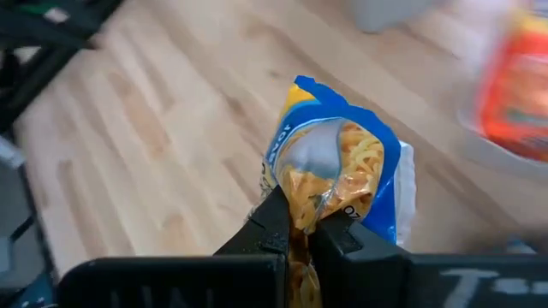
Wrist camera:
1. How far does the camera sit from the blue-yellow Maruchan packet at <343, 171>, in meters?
0.087
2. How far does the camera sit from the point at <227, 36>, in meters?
0.416
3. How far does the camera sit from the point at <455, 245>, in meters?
0.251
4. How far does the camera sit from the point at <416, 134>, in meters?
0.287
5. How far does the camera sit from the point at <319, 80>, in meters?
0.343
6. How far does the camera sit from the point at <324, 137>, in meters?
0.094
